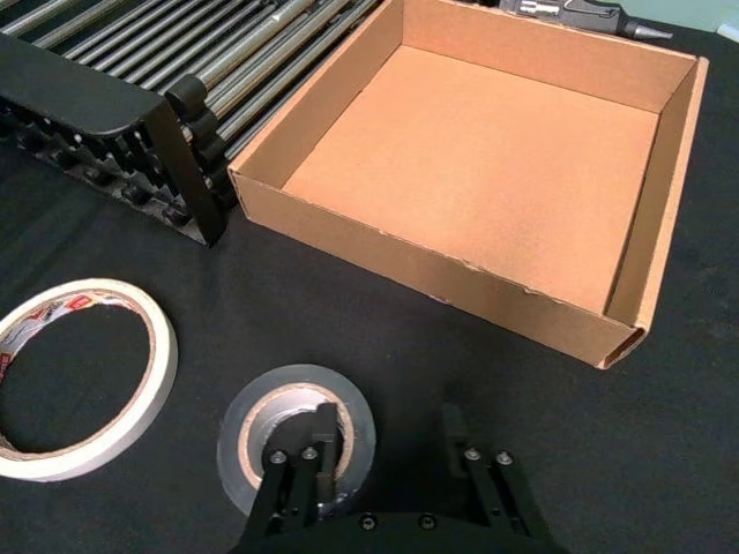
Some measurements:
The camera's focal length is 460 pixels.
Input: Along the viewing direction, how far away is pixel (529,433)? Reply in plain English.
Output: 19.1 centimeters.
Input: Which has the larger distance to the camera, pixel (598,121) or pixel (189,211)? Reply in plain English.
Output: That's pixel (598,121).
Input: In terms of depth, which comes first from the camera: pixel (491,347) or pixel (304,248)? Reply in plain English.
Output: Pixel (491,347).
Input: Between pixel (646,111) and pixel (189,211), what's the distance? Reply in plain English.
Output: 29.2 centimeters or so.
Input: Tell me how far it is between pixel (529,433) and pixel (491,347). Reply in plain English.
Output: Straight line: 4.1 centimeters.
